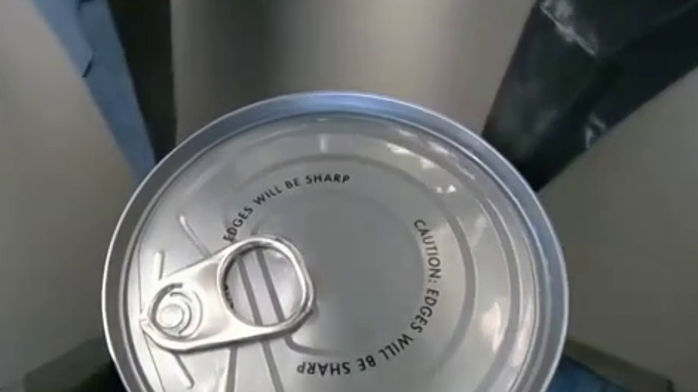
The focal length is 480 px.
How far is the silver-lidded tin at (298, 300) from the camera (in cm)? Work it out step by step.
Actual size: about 8.2 cm
Edges: (104, 300), (566, 300)
Size in pixels = 566 - 104 = 462 px
Depth = focal length * actual size / size in pixels = 480 * 8.2 / 462 = 8.5 cm
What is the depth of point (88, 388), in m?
0.077
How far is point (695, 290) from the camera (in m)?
0.147
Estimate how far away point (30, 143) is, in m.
0.185
